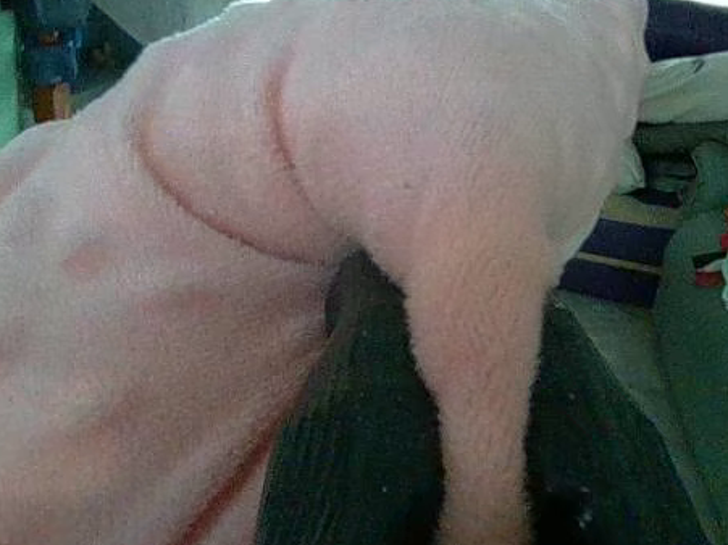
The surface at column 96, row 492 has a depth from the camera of 3.5in.
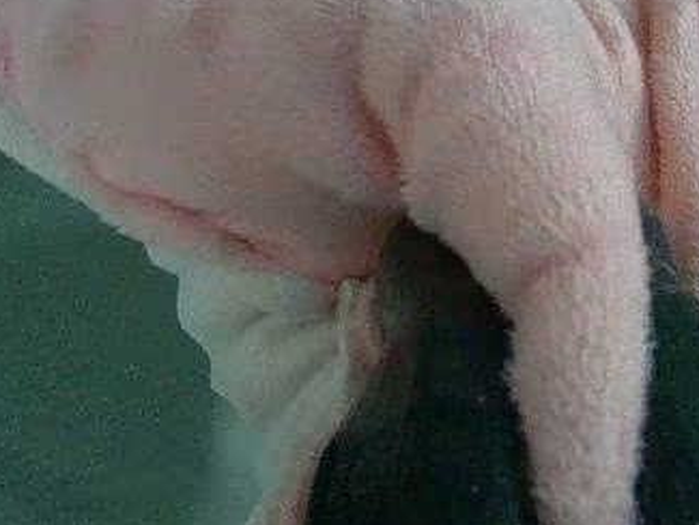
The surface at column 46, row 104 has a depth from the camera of 4.4in.
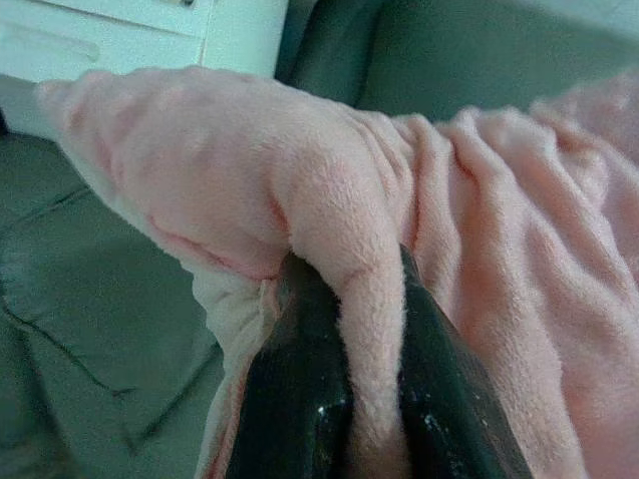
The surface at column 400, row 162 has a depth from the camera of 4.8in.
